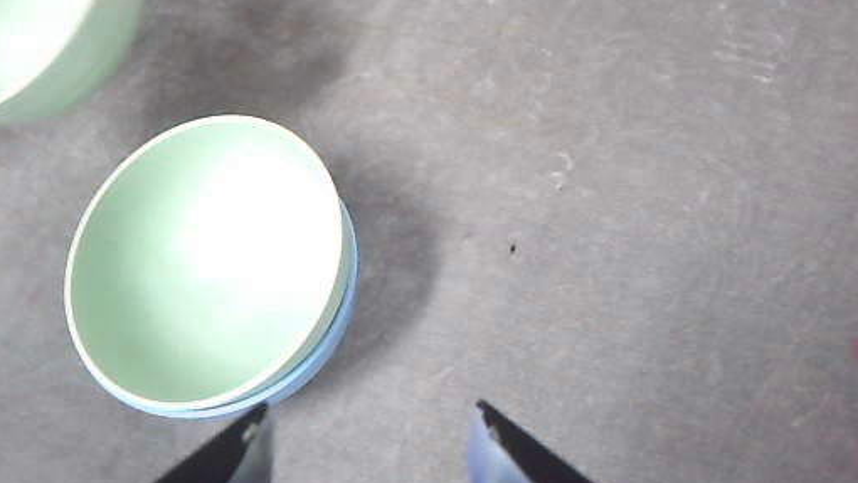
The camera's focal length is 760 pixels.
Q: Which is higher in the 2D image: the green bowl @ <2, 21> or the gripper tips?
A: The green bowl @ <2, 21>
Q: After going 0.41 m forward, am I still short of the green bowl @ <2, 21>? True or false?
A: False
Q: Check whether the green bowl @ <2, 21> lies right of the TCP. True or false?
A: False
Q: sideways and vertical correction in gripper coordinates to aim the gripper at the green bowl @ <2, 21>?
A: Left: 0.195 m / up: 0.052 m
